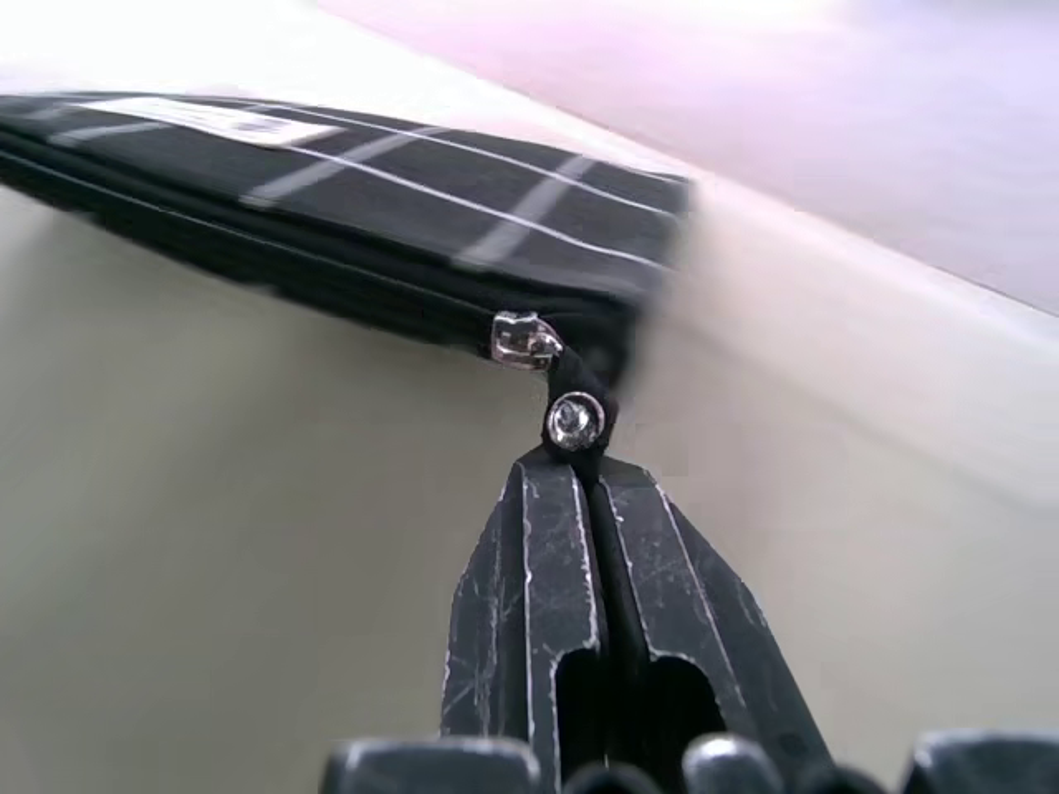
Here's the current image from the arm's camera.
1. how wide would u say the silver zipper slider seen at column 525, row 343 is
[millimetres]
11 millimetres.
